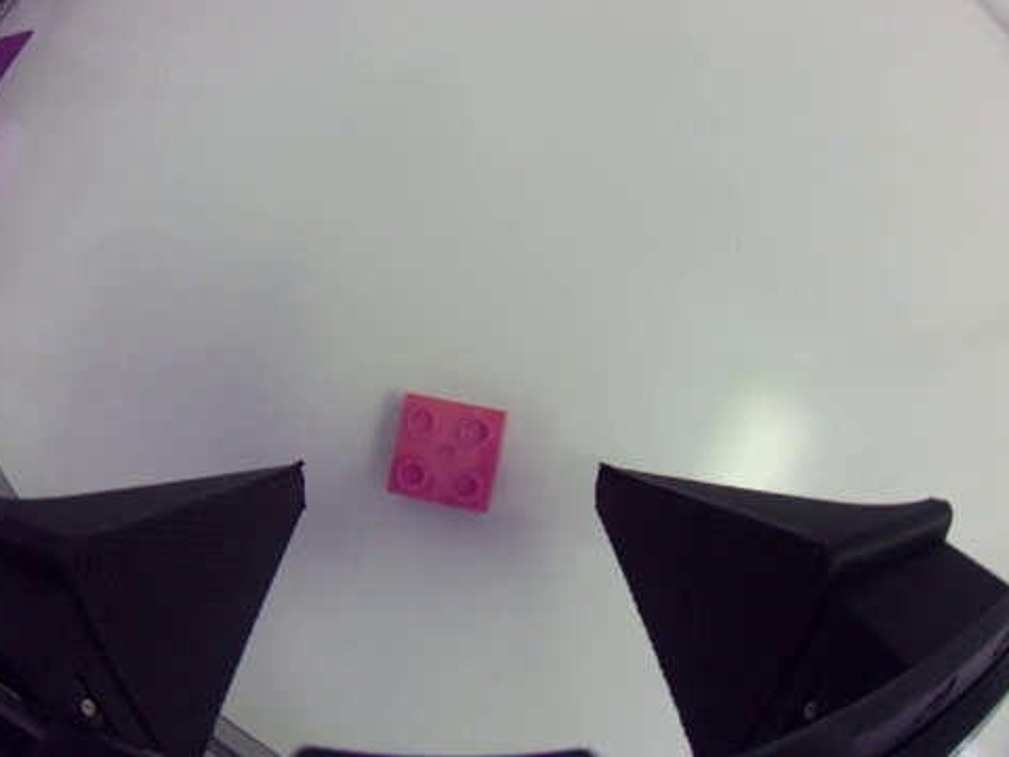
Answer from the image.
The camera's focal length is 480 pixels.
The pink-red duplo brick measures 1.2 inches across.
The distance between the camera and the pink-red duplo brick comes out to 5.5 inches.
